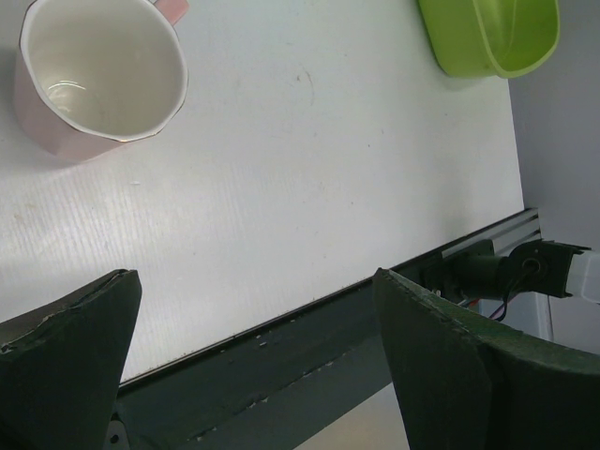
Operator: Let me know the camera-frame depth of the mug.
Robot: That's 300 millimetres.
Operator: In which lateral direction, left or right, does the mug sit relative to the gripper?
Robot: left
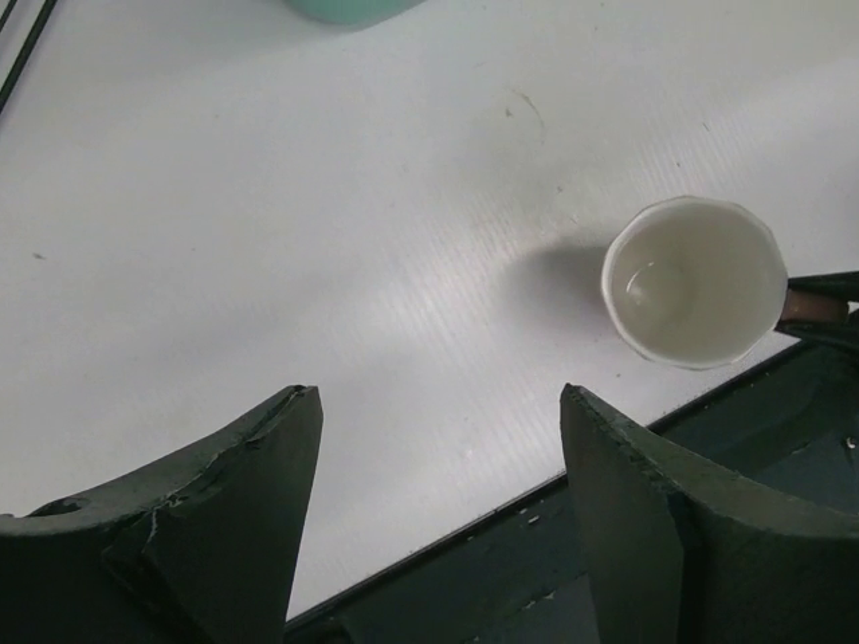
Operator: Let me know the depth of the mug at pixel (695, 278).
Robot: That's 318 millimetres.
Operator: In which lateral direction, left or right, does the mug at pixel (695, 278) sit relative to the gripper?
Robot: right
